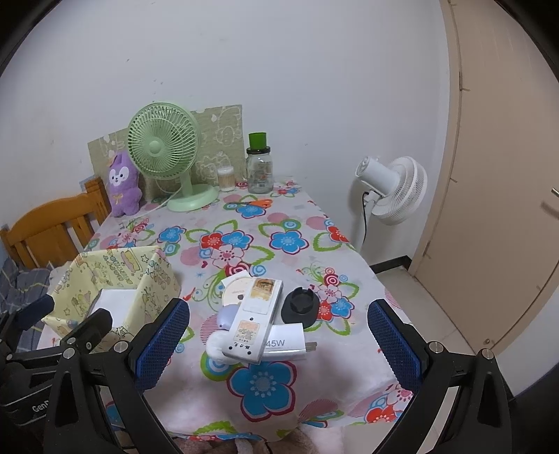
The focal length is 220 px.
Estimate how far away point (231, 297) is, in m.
0.296
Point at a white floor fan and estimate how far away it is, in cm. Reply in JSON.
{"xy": [397, 185], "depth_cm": 68.5}
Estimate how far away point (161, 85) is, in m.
0.491
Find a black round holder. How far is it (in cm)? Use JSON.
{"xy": [299, 308], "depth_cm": 29.8}
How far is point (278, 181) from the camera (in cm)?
74.0
